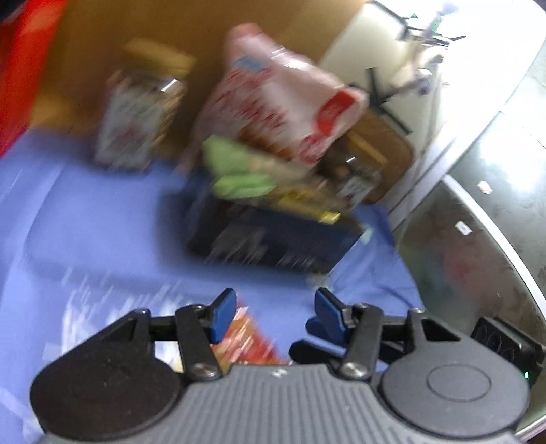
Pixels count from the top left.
Point (61, 240) is at a depth of 0.15 m.
Point (457, 91) is at a depth of 0.46 m.
Point (149, 186) is at a depth of 0.28 m.
